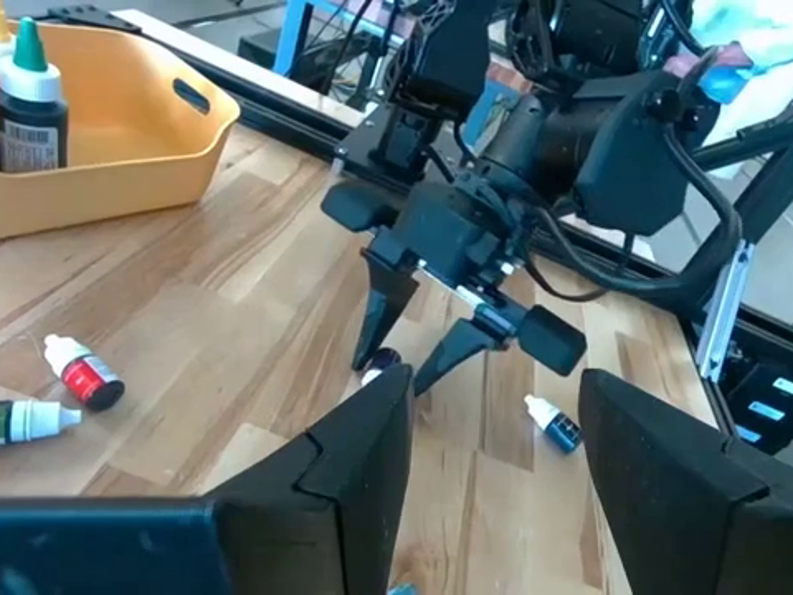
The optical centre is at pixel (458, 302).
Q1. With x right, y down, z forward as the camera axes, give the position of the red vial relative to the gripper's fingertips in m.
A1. (-0.198, 0.013, 0.153)

